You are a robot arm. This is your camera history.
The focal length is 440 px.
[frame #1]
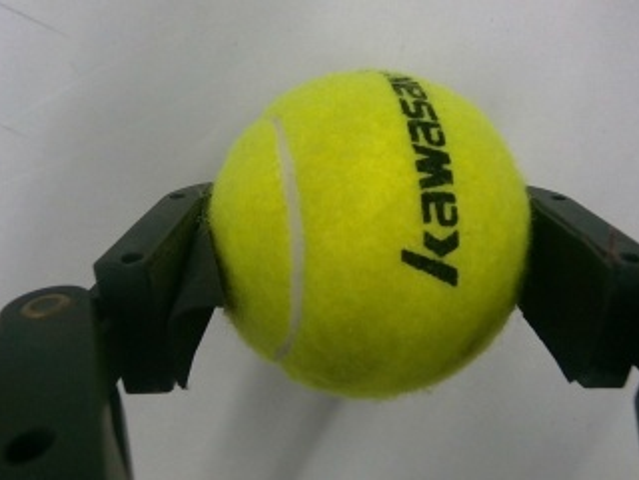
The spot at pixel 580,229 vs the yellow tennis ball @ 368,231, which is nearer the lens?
The yellow tennis ball @ 368,231

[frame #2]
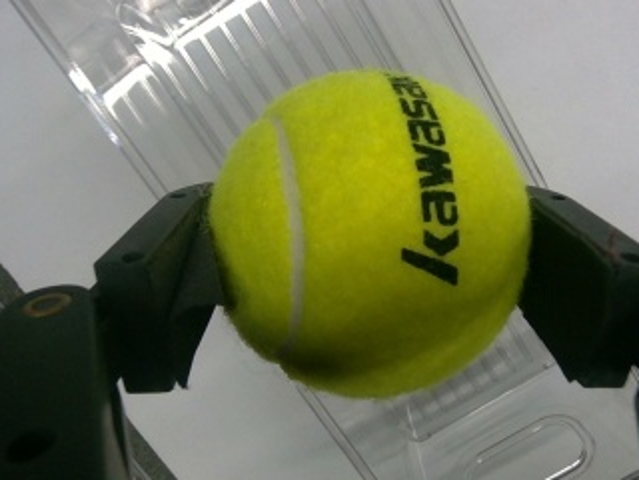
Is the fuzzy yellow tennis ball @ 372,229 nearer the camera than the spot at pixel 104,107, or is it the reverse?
The fuzzy yellow tennis ball @ 372,229

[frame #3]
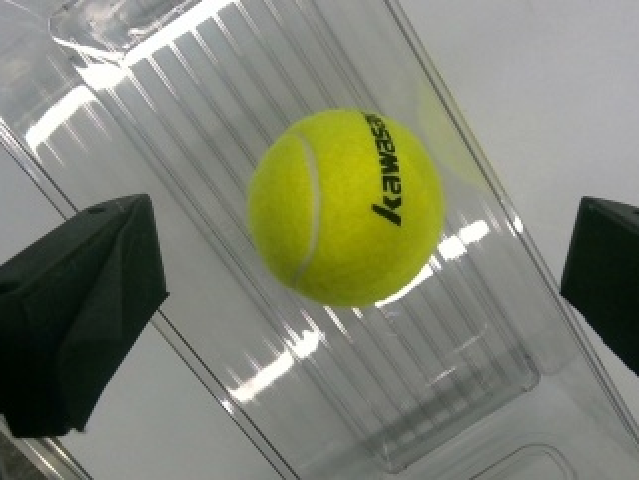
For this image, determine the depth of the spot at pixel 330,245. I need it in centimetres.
12.2 centimetres

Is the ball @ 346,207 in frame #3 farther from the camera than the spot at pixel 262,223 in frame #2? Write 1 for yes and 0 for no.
1

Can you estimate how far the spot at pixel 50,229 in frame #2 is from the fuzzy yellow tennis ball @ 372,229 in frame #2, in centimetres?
20.1 centimetres

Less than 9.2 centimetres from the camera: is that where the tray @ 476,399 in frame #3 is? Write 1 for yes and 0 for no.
0

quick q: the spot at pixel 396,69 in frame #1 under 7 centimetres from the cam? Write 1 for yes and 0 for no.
0

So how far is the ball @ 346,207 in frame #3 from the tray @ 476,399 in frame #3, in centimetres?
14.3 centimetres

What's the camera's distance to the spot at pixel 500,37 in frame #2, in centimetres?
18.5 centimetres

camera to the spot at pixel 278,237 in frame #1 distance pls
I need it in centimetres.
6.1 centimetres

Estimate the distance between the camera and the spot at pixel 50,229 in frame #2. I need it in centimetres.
20.8 centimetres

